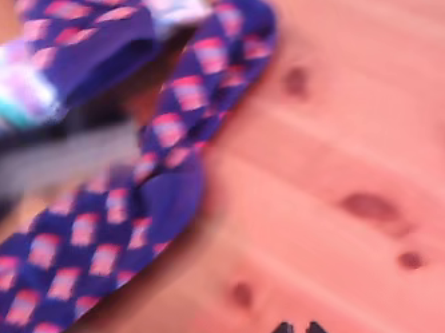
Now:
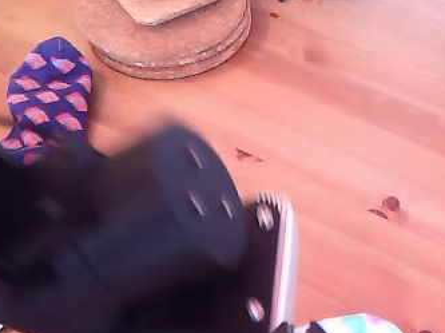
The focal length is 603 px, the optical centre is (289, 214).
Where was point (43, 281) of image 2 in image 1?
moved
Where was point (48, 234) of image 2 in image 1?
moved
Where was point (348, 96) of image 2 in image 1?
out of view
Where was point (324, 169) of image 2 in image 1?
out of view
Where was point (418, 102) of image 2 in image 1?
out of view
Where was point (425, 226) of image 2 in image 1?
out of view
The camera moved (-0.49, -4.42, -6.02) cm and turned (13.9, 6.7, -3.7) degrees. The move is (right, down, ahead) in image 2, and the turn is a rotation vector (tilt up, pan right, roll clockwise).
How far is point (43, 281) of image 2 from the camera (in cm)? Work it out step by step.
In image 1: it moved, so can't triangulate
Depth by eye ~ 21.7 cm
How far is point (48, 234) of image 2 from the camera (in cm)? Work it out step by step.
In image 1: it moved, so can't triangulate
Depth by eye ~ 20.9 cm
